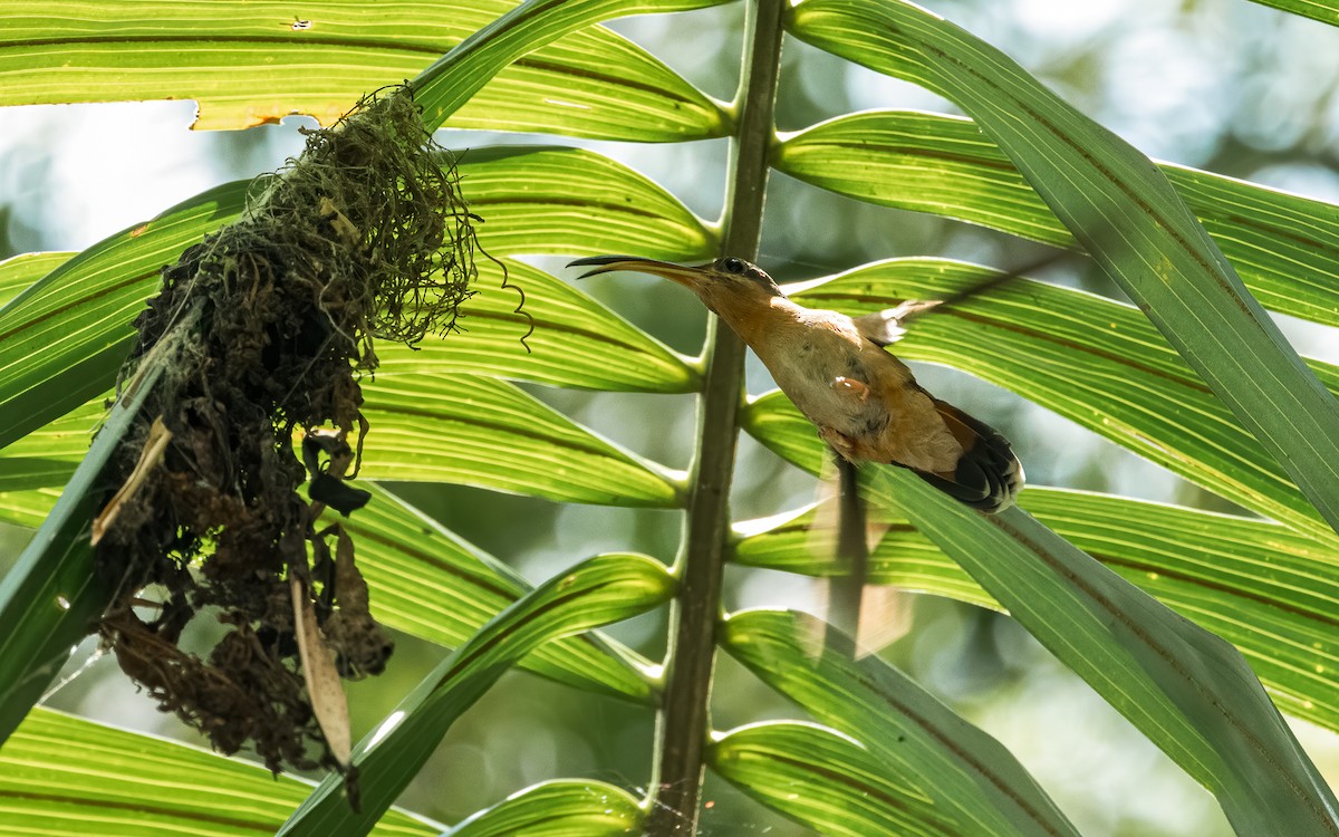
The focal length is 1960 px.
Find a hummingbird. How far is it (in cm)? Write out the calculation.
Location: (849, 381)
Opposite edges: (576, 260), (1018, 489)
Size in pixels = √((1018 - 576)² + (489 - 260)²) = 498 px
True size ≈ 12.6 cm
Distance from the camera = focal length × true size / size in pixels = 1960 × 12.6 / 498 = 49.6 cm
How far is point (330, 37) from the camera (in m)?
0.47
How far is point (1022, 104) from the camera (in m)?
0.39
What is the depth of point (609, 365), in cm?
50.7
